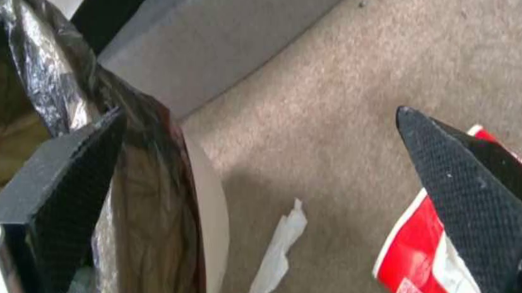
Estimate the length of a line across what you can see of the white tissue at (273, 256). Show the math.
Actual size: about 3.6 cm
Edge pixels: (265, 252), (288, 263)
Apparent size = sqrt((288 - 265)^2 + (263 - 252)^2) = 25 px
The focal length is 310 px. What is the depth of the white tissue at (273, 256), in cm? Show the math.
Distance = focal length * actual size / apparent size = 310 * 3.6 / 25 = 44.6 cm
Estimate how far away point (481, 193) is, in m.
0.078
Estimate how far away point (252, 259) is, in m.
0.459
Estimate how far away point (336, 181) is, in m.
0.422
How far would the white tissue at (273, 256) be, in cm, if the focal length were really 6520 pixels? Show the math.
Distance = focal length * actual size / apparent size = 6520 * 3.6 / 25 = 938.9 cm
